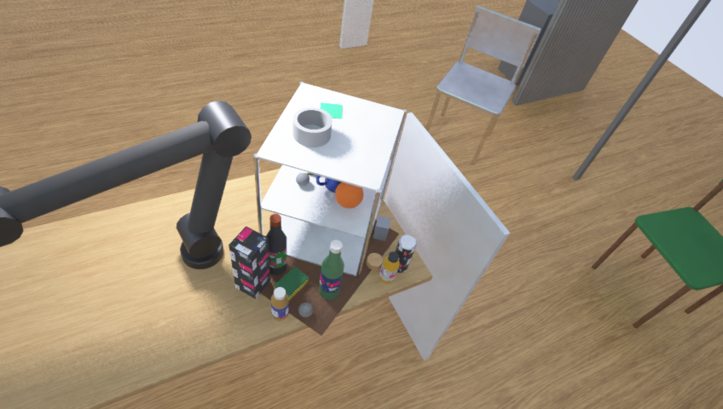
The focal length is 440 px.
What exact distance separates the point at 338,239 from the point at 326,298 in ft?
0.696

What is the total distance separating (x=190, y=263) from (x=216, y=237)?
121 mm

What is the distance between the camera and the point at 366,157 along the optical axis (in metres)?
1.104

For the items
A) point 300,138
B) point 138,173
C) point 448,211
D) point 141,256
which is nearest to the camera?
point 138,173

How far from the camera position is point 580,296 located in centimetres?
249.7

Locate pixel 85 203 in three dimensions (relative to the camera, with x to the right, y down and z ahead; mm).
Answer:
(-1525, -7, 2453)

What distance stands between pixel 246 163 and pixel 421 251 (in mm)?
1436

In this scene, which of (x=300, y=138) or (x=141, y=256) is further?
(x=141, y=256)

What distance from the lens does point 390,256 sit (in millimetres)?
1257

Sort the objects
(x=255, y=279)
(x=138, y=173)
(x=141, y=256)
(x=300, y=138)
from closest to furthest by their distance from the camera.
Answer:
(x=138, y=173) < (x=300, y=138) < (x=255, y=279) < (x=141, y=256)

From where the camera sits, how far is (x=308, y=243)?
137.7 centimetres

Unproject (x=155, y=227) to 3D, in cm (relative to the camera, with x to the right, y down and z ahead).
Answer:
(-62.6, 6.9, 135.0)

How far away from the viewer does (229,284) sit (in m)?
1.260

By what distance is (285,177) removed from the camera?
128.2 centimetres

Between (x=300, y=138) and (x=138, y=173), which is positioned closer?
(x=138, y=173)

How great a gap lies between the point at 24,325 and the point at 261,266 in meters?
0.601

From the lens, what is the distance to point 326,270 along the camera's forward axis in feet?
3.820

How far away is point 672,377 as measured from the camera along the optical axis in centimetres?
225.2

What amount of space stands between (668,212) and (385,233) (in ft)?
5.994

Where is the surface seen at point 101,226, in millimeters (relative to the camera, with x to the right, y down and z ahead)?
(-778, 65, 1326)

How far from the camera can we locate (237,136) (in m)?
1.008

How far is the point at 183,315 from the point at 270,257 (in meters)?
0.272

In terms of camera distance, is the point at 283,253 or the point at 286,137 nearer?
the point at 286,137
